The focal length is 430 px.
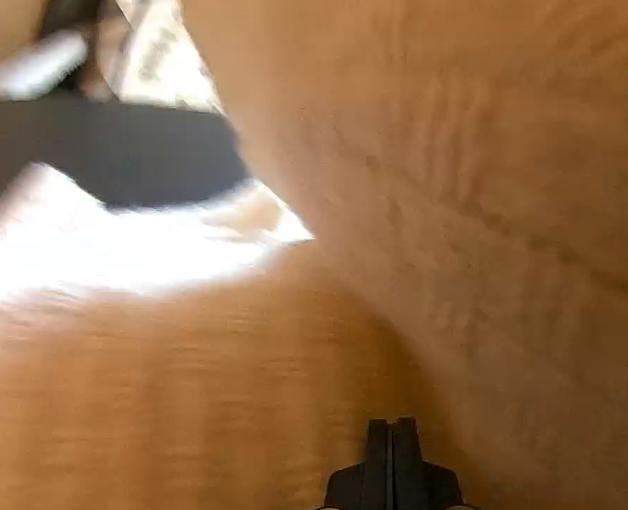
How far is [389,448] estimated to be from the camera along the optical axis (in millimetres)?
93

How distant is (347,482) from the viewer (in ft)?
0.271

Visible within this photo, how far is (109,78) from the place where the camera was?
27.08 inches

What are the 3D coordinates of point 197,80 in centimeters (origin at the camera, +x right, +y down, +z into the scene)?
(-22.3, -32.8, 73.9)

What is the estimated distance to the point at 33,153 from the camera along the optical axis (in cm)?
28.3

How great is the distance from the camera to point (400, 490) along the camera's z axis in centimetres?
7.7

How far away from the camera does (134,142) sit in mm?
337

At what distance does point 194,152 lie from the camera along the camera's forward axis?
1.155 ft

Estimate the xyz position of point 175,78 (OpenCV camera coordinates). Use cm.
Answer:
(-26.2, -33.1, 72.6)

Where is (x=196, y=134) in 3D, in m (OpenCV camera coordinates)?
(-0.111, -0.114, 0.382)

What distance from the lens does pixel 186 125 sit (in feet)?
1.286

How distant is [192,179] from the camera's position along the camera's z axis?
1.038 ft

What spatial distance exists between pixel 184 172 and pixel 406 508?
29.9cm
